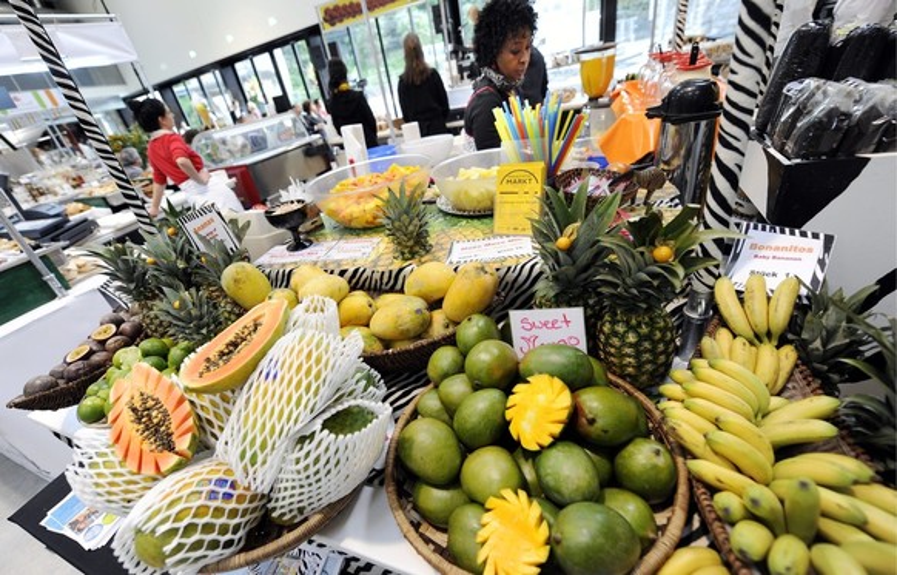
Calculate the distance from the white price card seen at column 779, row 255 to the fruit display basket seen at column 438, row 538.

77 cm.

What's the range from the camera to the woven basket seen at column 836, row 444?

62 cm.

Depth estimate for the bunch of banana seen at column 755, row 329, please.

83 cm.

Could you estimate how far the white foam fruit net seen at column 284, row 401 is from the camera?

68 cm.

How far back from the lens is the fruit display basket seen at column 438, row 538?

69 cm.

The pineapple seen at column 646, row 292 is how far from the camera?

80 cm.

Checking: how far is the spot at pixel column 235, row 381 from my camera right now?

75 cm.

